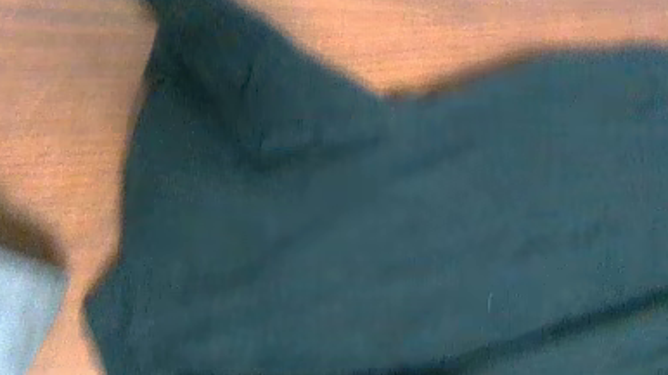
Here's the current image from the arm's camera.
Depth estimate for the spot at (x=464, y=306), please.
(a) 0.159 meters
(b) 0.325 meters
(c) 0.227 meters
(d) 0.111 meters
b
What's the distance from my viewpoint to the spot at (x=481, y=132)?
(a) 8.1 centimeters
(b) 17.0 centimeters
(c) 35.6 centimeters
c
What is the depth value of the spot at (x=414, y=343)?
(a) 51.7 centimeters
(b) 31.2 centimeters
b
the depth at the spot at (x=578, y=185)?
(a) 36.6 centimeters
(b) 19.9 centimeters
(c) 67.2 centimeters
a
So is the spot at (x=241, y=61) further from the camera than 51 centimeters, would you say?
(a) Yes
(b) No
b
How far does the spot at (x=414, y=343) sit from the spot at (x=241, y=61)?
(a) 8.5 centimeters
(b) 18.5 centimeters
b
